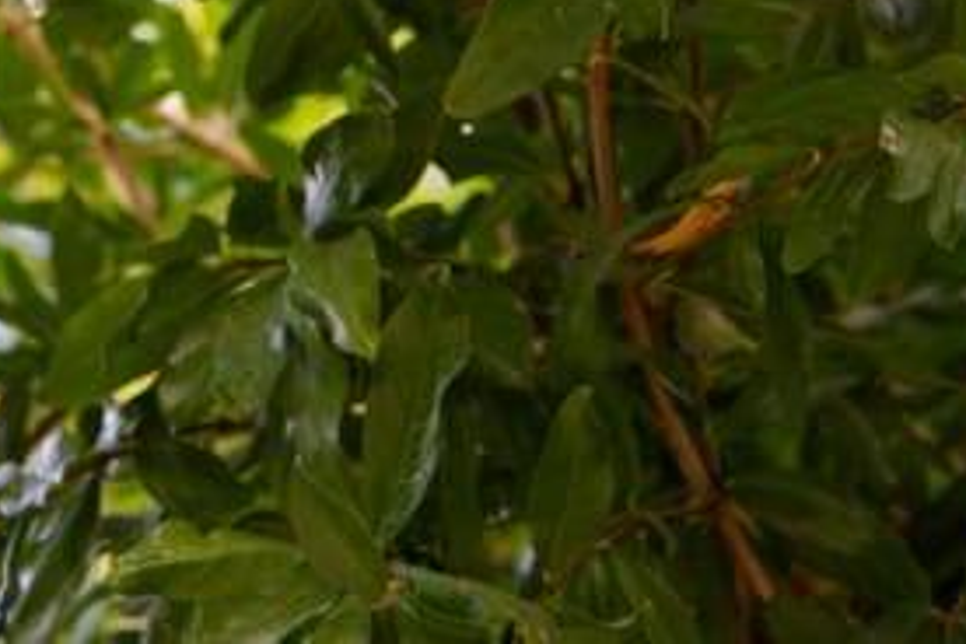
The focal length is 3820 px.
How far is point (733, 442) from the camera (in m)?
0.965
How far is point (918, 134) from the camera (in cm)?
77.2
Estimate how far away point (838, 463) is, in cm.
98.8
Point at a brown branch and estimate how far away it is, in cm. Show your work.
Location: (649, 341)
Edge pixels: (593, 47), (761, 600)
Size in the image = sqrt((761 - 593)^2 + (600 - 47)^2) = 578 px
True size: about 14.0 cm
Depth = focal length * true size / size in the image = 3820 * 14.0 / 578 = 92.5 cm
